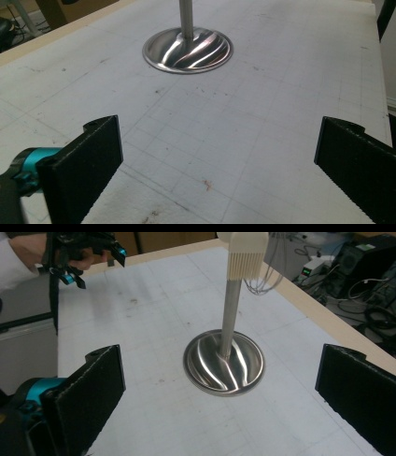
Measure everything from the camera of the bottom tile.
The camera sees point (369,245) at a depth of 1.270 meters.
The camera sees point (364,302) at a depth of 1.440 meters.
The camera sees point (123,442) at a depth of 0.281 meters.
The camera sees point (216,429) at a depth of 0.290 meters.
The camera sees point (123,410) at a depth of 0.310 meters.
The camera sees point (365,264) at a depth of 1.281 meters.
